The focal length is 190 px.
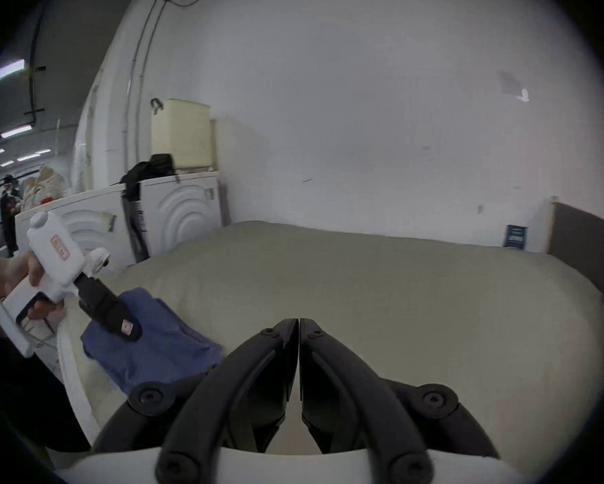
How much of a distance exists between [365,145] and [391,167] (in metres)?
0.176

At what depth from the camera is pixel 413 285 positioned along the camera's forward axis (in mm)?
476

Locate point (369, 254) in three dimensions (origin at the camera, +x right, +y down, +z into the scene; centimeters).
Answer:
(25.7, 4.8, 71.1)

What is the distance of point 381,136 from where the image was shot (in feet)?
2.760

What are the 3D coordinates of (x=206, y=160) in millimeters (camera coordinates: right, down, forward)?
(-647, -549, 1145)

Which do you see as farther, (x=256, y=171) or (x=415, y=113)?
(x=256, y=171)

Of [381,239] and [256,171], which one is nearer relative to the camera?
[381,239]

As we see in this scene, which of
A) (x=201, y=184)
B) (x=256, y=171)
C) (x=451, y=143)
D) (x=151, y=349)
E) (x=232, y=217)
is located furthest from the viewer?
(x=232, y=217)

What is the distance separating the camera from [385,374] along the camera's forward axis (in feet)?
0.804

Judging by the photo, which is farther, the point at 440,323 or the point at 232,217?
the point at 232,217

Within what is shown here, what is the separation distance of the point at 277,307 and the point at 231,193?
1.101 metres

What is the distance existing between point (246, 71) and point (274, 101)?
0.367 metres

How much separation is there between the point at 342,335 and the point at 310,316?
8.2 centimetres

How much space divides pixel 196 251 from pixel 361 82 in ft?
3.826

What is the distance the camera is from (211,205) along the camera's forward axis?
114.2 centimetres

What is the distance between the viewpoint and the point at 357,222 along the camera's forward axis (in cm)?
103.2

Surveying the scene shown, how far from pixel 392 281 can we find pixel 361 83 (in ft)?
3.208

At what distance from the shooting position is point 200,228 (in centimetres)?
107.7

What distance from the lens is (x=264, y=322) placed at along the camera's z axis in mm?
376

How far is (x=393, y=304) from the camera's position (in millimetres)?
414

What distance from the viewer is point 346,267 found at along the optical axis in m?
0.611

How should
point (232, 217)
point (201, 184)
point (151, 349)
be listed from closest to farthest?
point (151, 349) < point (201, 184) < point (232, 217)

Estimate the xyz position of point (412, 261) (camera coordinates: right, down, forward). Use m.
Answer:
(0.394, 0.072, 0.626)
